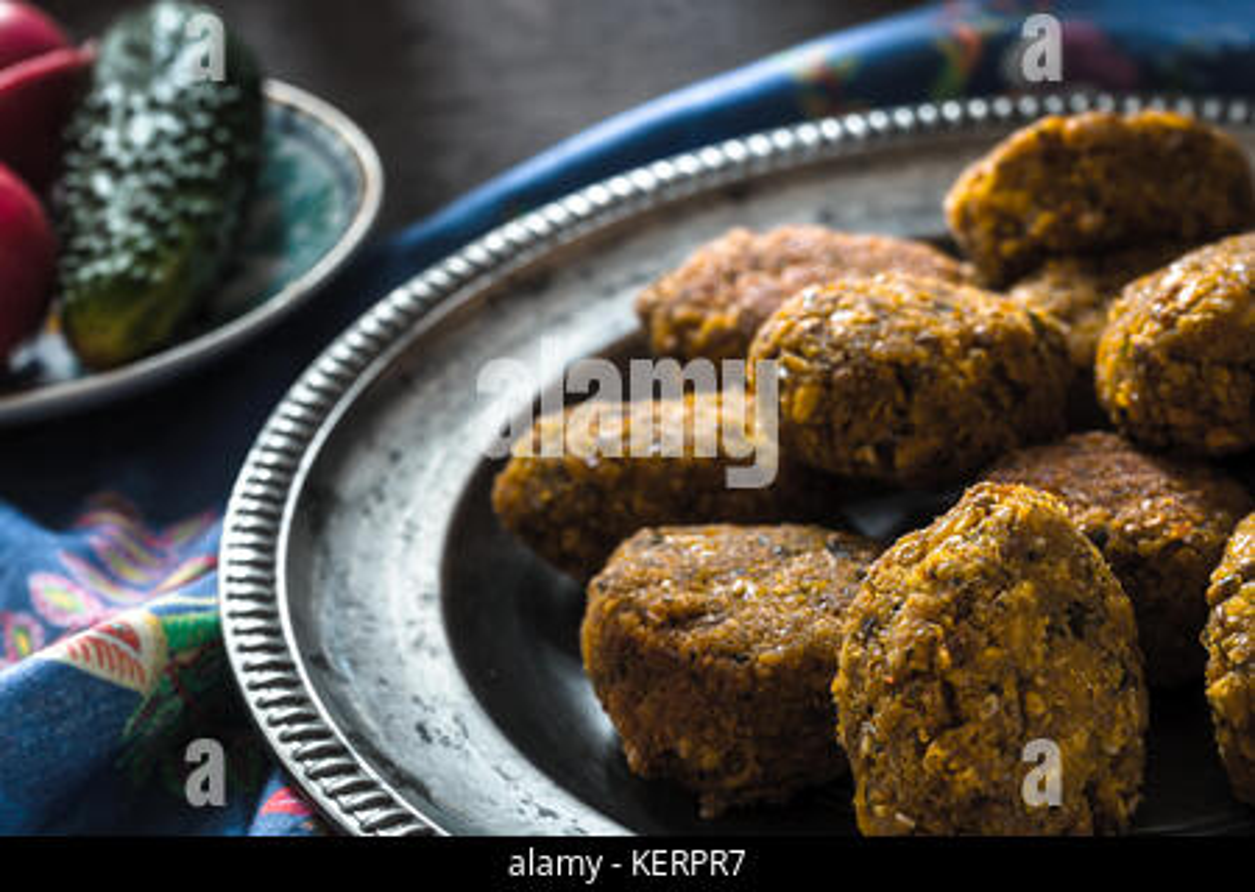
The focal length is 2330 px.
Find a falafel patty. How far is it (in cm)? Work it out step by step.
Location: (991, 675)
Edge pixels: (983, 832), (1002, 486)
Span in the image = sqrt((1002 - 983)^2 + (832 - 486)^2) = 347 px
Actual span: about 5.5 cm
Distance from the camera = focal length * actual span / span in the image = 2330 * 5.5 / 347 = 36.9 cm
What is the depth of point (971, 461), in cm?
43.7
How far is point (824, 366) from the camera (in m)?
0.432
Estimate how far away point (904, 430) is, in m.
0.430
